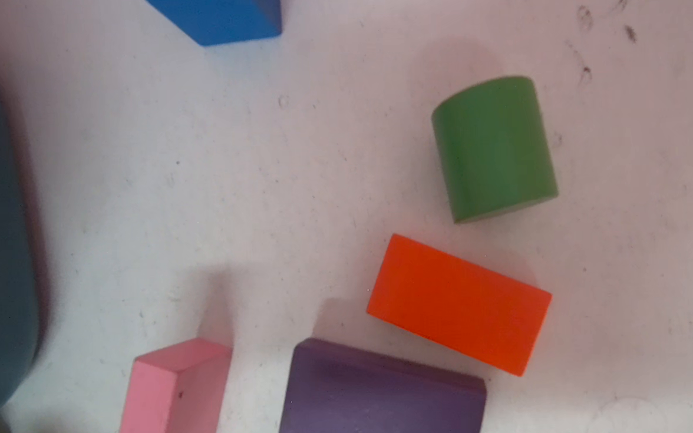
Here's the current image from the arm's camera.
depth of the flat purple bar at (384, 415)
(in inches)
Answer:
4.7
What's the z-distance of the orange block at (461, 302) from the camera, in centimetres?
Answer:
11.4
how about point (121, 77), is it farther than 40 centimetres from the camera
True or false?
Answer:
False
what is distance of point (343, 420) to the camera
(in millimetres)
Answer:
121
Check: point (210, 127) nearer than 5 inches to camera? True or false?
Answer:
False
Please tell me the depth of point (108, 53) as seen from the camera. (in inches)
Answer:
6.6
